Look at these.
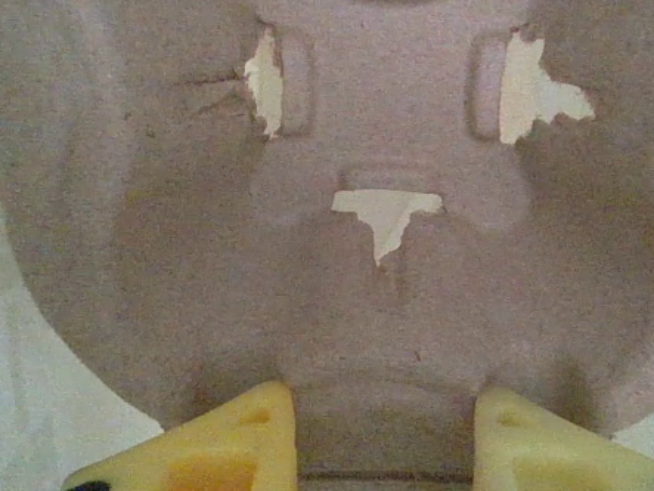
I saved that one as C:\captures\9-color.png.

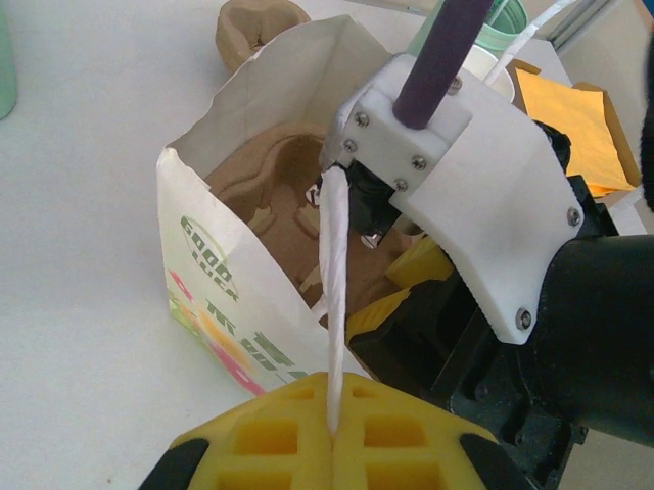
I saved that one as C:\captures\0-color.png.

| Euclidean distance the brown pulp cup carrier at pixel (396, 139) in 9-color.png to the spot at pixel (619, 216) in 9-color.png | 4.6 cm |
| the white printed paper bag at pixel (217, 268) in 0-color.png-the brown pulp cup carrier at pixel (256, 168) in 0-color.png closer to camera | The white printed paper bag |
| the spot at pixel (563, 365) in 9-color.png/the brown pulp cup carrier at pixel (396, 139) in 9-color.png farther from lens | The brown pulp cup carrier at pixel (396, 139) in 9-color.png |
